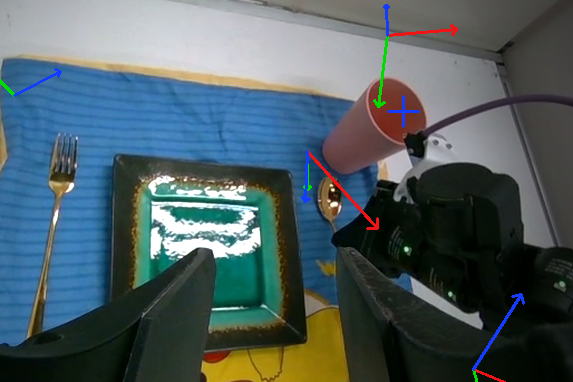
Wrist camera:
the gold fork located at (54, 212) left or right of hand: Left.
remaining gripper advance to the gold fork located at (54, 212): 18 centimetres.
